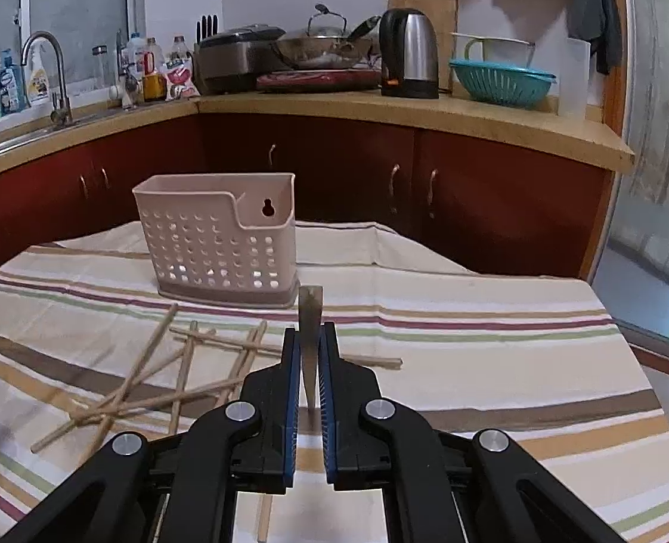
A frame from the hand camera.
The range offset of the spot at pixel [184, 154] beyond the spot at pixel [389, 167] is 0.300 m.
The range offset of the spot at pixel [139, 51] beyond the spot at pixel [37, 451] is 0.889 m.
The range from the camera to the spot at pixel [205, 313] is 0.412 m.
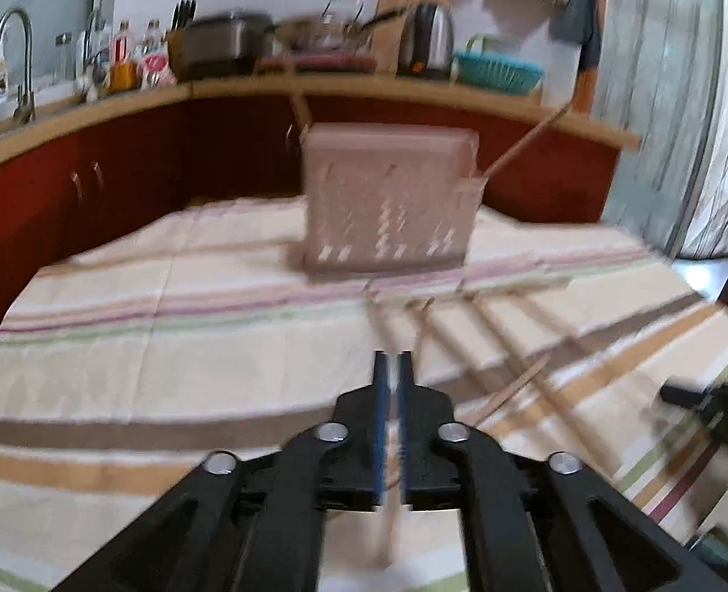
The range offset of the spot at pixel [657, 99] beyond the spot at pixel [110, 136] is 0.403 m.
The range offset of the spot at pixel [427, 42] beyond the spot at pixel [632, 304] is 0.341 m.
The range from the camera to the spot at pixel [163, 459] is 0.190 m.
